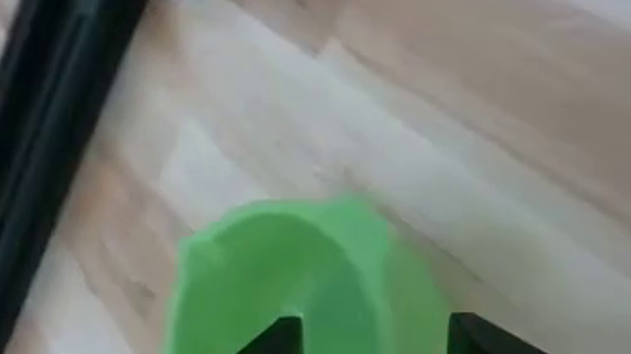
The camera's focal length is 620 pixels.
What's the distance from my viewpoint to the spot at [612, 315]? about 12.6 centimetres
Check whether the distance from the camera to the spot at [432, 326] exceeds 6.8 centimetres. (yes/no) yes
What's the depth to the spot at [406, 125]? about 16.9 centimetres
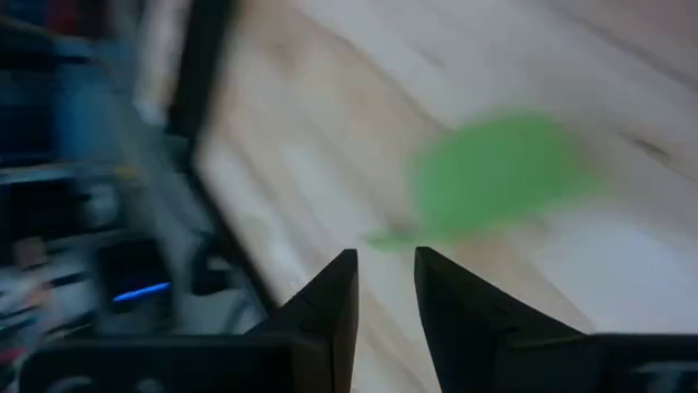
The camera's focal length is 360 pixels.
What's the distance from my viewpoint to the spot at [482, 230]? about 20.0 centimetres
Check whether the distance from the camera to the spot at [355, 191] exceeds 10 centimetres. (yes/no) yes
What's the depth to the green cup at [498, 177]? about 19.0 centimetres
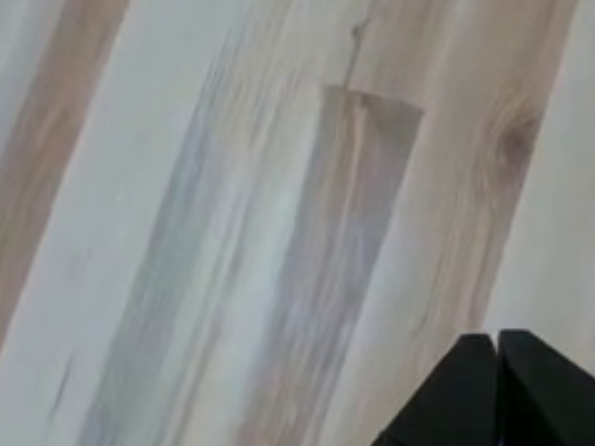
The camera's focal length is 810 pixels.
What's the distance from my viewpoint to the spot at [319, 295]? about 30.1 centimetres
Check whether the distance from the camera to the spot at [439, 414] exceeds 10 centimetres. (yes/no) no
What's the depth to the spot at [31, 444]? about 32.1 centimetres
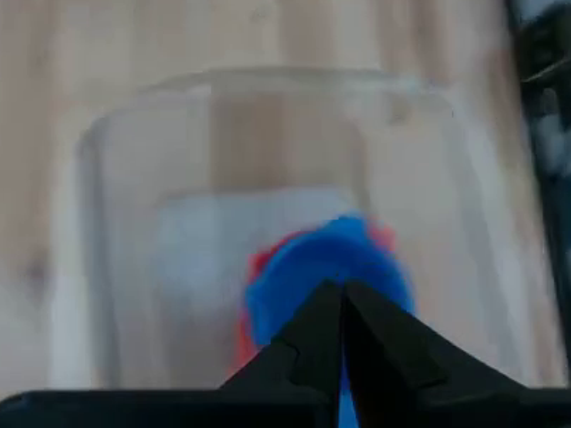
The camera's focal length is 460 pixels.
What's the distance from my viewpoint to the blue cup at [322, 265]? about 22.8 centimetres
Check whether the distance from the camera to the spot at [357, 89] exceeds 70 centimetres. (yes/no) no
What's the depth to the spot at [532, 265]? about 31.9 centimetres
